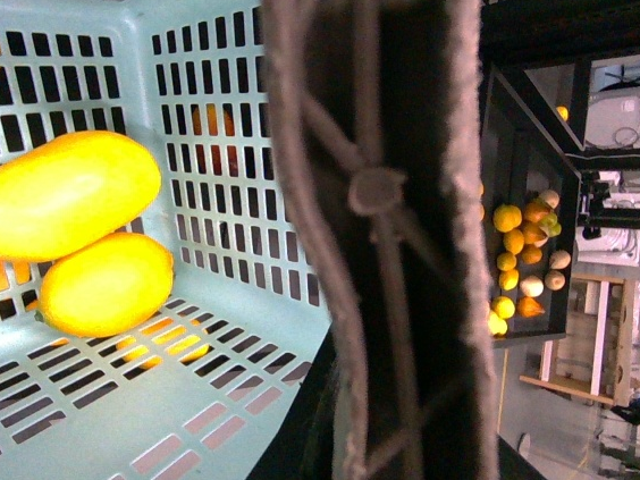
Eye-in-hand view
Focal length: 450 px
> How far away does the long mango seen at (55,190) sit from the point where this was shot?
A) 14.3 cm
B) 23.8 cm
B
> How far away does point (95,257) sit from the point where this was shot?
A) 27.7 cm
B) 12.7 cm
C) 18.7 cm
A
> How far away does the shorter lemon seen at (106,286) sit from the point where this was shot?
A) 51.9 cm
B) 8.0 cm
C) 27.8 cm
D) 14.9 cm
C
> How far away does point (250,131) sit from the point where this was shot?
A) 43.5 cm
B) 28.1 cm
B
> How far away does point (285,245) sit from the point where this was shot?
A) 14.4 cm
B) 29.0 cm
B
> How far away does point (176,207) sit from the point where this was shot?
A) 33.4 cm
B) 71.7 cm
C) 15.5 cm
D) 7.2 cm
A
